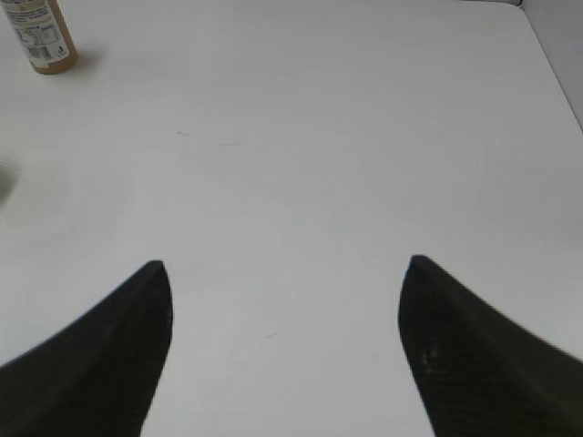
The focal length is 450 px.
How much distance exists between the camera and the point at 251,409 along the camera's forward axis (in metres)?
0.293

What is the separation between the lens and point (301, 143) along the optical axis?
17.33 inches

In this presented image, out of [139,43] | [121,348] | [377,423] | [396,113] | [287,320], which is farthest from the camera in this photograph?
[139,43]

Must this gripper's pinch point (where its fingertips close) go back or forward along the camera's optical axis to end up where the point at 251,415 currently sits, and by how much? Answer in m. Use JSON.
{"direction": "forward", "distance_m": 0.169}

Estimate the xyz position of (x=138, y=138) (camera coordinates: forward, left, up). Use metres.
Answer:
(0.440, 0.152, 0.062)

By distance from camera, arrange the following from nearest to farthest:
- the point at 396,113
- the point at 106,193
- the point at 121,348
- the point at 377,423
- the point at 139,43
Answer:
the point at 121,348 < the point at 377,423 < the point at 106,193 < the point at 396,113 < the point at 139,43

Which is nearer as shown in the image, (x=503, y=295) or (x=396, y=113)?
(x=503, y=295)

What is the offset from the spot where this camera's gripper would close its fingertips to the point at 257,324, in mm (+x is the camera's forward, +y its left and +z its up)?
(206, 25, -64)

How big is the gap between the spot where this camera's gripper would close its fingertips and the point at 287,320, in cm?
21.7

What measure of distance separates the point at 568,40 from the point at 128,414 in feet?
1.877

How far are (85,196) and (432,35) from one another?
1.442 feet

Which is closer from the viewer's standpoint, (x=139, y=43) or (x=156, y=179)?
(x=156, y=179)

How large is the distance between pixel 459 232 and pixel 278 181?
16.3 cm

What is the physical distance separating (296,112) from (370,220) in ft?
0.498

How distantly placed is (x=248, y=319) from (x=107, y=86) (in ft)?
1.022

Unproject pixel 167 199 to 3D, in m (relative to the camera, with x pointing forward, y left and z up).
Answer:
(0.394, 0.111, 0.002)

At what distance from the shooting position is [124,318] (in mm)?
88

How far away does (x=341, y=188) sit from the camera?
406 mm

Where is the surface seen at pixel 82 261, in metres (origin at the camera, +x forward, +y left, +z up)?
(0.356, 0.167, -0.047)

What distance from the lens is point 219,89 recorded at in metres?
0.487

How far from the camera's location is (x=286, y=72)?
50.8cm

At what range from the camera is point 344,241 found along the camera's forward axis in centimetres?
37.1

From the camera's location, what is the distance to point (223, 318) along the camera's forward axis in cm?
32.9

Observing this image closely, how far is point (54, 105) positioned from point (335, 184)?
12.00 inches

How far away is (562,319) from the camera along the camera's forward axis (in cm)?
33.4

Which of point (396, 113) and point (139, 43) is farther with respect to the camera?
point (139, 43)

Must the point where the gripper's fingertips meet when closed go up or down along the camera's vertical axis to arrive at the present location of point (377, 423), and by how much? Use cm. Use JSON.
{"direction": "down", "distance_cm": 11.7}
